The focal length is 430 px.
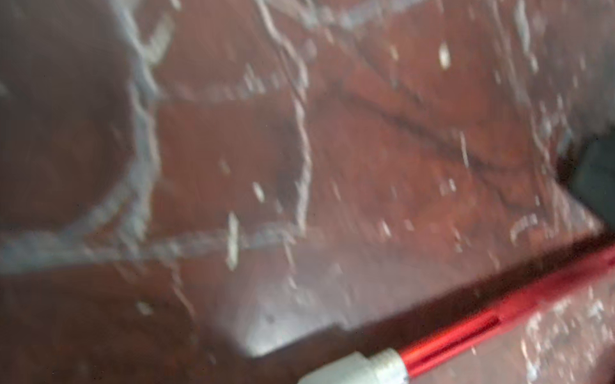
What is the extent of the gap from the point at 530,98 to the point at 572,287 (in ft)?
0.172

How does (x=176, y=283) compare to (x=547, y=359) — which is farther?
(x=547, y=359)

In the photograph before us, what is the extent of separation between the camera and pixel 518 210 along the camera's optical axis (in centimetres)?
11.1

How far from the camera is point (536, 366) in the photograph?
0.124 m

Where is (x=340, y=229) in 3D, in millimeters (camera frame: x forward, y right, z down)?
(91, 7, 8)

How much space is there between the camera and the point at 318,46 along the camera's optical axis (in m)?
0.083

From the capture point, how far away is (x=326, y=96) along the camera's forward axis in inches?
3.37

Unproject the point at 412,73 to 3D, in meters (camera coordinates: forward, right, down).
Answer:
(0.093, 0.022, -0.023)

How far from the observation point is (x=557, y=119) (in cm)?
11.2

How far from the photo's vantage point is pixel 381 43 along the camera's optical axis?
89 millimetres

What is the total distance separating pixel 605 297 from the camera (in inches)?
5.19

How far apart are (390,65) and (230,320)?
0.059 metres

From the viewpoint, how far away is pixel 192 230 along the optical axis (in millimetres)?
78

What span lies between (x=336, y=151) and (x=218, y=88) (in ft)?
0.086

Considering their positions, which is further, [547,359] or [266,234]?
[547,359]

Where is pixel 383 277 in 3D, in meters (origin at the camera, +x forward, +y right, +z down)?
(0.097, 0.017, 0.018)

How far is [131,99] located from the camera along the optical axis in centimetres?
7.1

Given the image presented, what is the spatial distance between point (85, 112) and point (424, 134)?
0.221ft

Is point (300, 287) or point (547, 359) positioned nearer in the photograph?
point (300, 287)

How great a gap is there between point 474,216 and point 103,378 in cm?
8.7

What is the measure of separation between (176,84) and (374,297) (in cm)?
5.9
